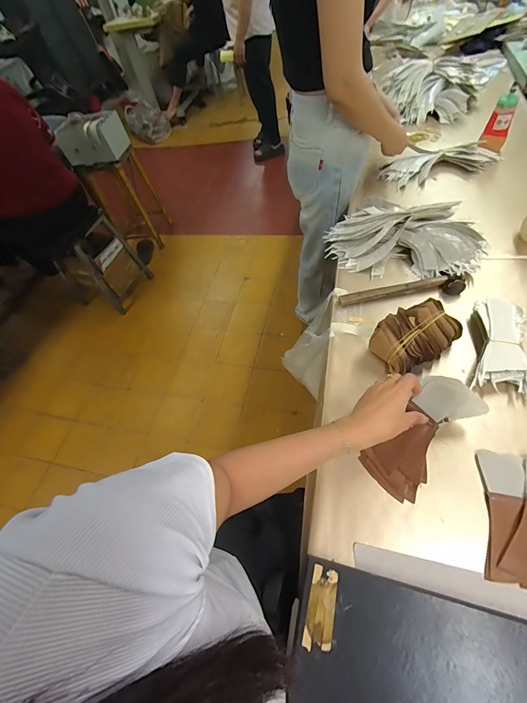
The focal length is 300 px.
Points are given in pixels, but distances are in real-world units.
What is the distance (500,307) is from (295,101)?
655 mm

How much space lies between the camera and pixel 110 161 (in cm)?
159.5

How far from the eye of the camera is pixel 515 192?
0.780 meters

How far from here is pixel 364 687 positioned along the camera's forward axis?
0.325 metres

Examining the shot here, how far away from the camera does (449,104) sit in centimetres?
98.8

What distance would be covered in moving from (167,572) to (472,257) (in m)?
0.737

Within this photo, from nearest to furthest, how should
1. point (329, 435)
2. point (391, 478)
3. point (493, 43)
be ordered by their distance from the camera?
point (329, 435) < point (391, 478) < point (493, 43)

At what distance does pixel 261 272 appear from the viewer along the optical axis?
69.33 inches

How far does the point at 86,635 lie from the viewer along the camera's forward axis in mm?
129

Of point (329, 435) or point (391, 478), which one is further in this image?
point (391, 478)

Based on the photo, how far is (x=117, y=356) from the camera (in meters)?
1.546

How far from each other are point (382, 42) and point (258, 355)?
1.623m

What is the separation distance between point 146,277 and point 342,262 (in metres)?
1.441

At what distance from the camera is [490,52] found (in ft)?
3.948

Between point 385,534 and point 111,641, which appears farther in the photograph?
point 385,534

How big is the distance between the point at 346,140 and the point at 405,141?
196 mm

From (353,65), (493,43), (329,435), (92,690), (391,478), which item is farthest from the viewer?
(493,43)

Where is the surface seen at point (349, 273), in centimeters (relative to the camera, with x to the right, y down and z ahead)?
(20.0, -18.2, 70.5)

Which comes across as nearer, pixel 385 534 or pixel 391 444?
pixel 385 534

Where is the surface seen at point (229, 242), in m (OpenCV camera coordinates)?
(-0.215, -0.701, 1.941)

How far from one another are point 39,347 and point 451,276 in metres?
1.839

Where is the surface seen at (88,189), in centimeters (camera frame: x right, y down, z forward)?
(-106.9, -99.2, 185.3)

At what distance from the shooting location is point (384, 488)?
0.448m
